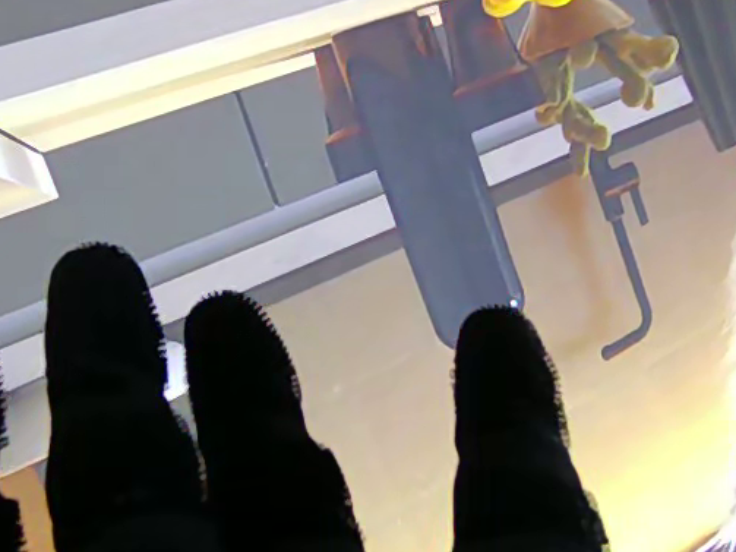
Along the viewing direction, how far away is the point at (460,22) (centimetres)? Leave out the unit.
Answer:
59
Camera distance of the point at (550,153) (centimetres)? Leave out the unit.
Answer:
62
Tell me how far into the scene the point at (707,141) sits, measured from the camera. (in centimetres) Leave out the unit.
Answer:
69
Of the point at (360,243) and the point at (621,208), which lies nearer to the camera?
Answer:
point at (360,243)
